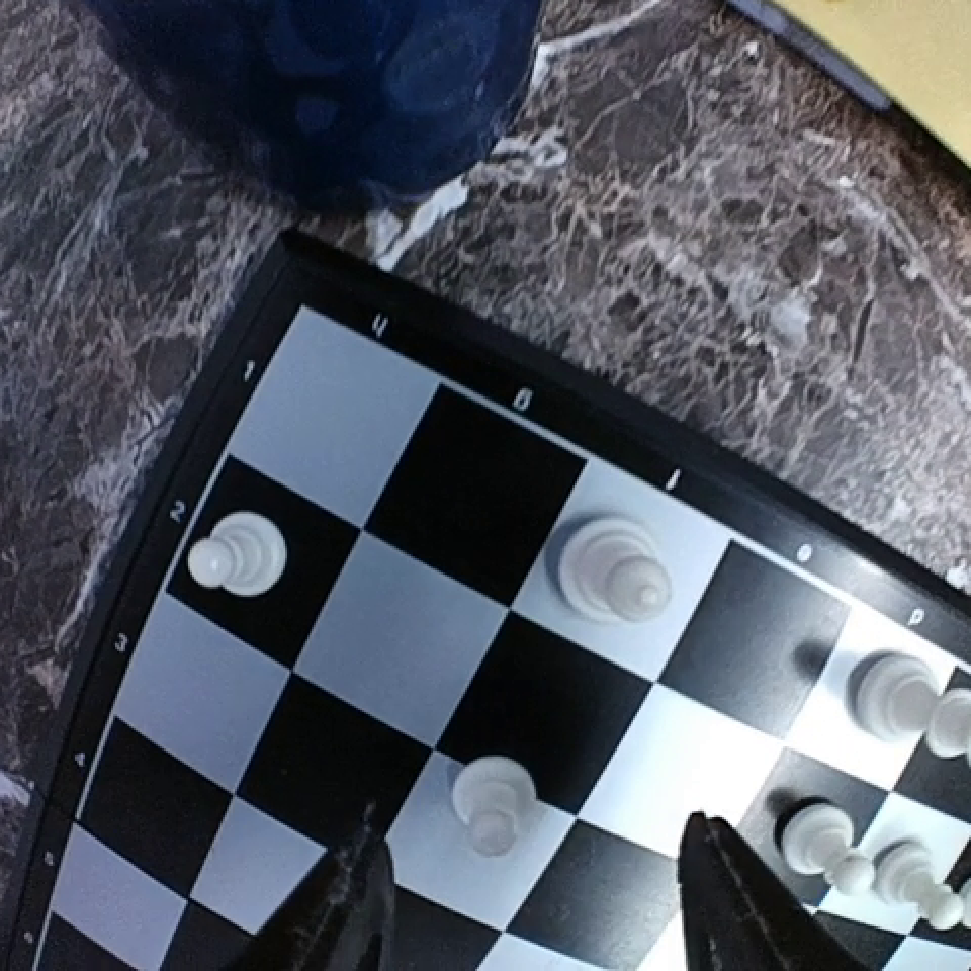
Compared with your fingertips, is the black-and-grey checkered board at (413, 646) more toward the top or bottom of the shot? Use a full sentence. The black-and-grey checkered board at (413, 646) is closer to the top edge than the fingertips.
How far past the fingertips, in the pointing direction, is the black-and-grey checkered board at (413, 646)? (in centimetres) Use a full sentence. Moving straight along its axis, the tool tip reaches the level of the black-and-grey checkered board at (413, 646) after 4.3 cm.
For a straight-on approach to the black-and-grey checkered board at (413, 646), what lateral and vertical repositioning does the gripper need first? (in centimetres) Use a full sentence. The alignment correction needed for the black-and-grey checkered board at (413, 646) in the end effector's frame is 2.3 cm to the left and 0.7 cm up.
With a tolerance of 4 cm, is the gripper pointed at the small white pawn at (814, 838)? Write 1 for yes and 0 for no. 0
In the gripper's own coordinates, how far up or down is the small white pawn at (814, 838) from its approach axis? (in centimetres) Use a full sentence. The up/down offset of the small white pawn at (814, 838) from the tool axis, in the gripper frame, is 2.7 cm down.
